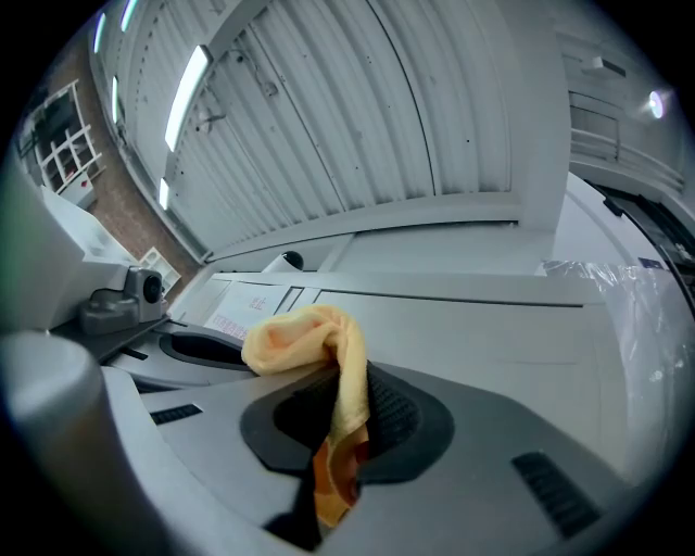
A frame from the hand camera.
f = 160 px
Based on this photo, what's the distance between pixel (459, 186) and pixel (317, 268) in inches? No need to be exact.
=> Approx. 55 inches
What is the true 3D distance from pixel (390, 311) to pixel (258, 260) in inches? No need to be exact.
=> Approx. 97 inches
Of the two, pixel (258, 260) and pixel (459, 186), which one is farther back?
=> Pixel (258, 260)
